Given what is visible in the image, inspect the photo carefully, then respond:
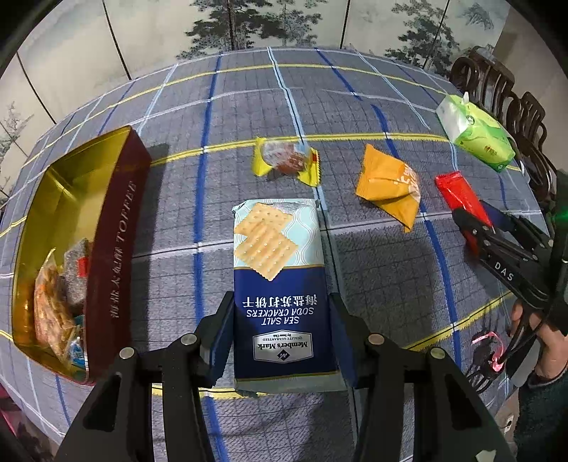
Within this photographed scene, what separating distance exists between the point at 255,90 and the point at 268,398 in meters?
0.346

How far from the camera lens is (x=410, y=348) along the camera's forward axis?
0.136m

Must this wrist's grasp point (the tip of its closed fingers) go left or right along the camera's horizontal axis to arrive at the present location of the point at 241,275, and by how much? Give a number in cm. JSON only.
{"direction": "left", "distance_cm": 2.2}

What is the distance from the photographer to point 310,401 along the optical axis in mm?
122

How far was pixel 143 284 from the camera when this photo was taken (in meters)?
0.150

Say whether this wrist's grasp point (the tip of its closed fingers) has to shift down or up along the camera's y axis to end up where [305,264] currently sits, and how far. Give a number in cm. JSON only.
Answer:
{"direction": "up", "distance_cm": 2.2}

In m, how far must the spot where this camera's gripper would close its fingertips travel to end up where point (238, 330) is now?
0.037

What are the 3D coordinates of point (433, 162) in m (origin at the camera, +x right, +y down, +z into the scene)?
(0.186, -0.097, 0.210)

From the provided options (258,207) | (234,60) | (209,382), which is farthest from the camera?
(234,60)

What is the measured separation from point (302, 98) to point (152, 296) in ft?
0.920

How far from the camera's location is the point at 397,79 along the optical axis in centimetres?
30.7

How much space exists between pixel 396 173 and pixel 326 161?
7.1 cm

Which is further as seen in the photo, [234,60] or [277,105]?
[234,60]

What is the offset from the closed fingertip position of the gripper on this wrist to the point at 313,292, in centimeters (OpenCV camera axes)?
(1.6, -0.8, -1.9)

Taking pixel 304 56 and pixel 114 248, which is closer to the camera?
pixel 114 248

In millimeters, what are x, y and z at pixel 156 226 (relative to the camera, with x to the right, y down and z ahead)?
(-112, -13, 169)

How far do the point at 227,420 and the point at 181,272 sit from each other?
11.8cm

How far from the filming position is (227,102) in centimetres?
23.8

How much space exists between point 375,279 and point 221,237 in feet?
0.407

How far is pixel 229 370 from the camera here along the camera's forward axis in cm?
12.8

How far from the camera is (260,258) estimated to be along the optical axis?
0.119 meters

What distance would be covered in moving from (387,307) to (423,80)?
1.759 ft

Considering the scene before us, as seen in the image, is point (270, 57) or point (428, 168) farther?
point (270, 57)

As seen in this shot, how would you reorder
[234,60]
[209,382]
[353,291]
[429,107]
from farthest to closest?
[234,60], [429,107], [353,291], [209,382]

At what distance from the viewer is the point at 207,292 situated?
0.490 ft

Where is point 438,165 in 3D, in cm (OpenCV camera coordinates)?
(19.4, -9.5, 20.9)

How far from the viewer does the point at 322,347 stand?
0.101 metres
